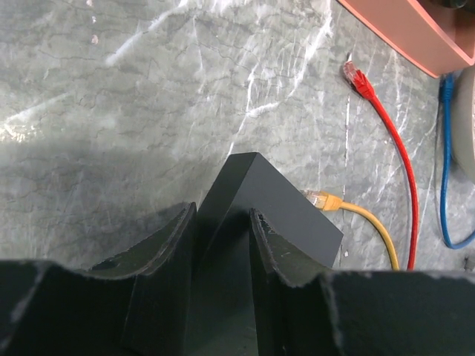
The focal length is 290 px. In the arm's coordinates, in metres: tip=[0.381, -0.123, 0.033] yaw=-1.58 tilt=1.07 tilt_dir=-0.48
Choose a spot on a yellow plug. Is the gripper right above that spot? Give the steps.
Yellow plug: pixel (325, 202)
Where the gripper would land: (224, 214)
Error right in the image ≈ 0.101 m
Error up in the image ≈ 0.003 m
Image right, in the arm's axes = (cos(yaw), sin(yaw)) = (cos(-1.58), sin(-1.58)) = (-0.009, -1.000)
Image up, in the arm's axes = (-sin(yaw), cos(yaw)) = (1.000, -0.009)
Move = error right * image right + error up * image up = 0.101 * (-0.009, -1.000) + 0.003 * (1.000, -0.009) = (0.002, -0.101) m
New position = tip + move = (0.381, -0.123) + (0.002, -0.101) = (0.383, -0.224) m
Distance to move = sqrt(0.002^2 + (-0.101)^2) = 0.101 m
Lined up (within 0.02 m)? 0.101 >= 0.02, so no
